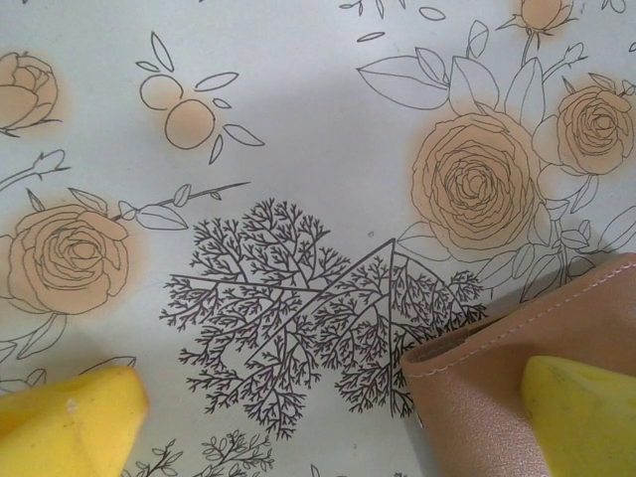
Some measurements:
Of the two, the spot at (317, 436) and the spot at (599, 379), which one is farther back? The spot at (317, 436).
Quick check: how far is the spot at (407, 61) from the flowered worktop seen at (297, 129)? About 0.036 meters.
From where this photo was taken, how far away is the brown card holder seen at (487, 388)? About 0.095 meters.
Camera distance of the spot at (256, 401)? About 0.098 meters.
